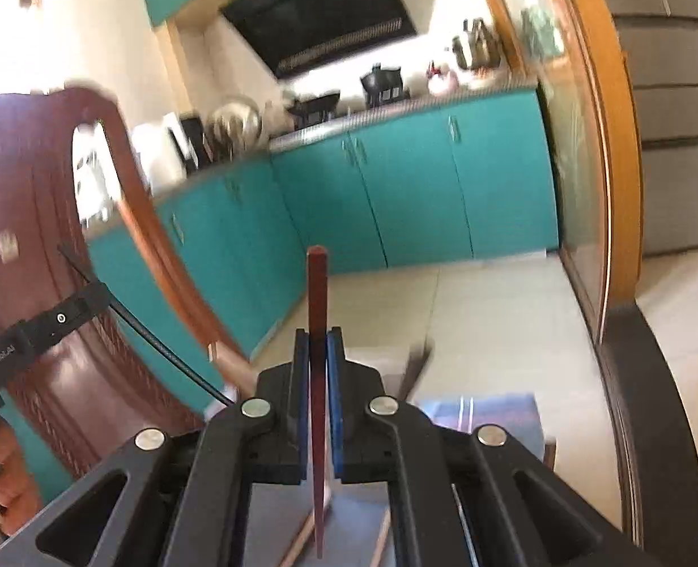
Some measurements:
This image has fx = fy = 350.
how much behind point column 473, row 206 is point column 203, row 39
0.3 m
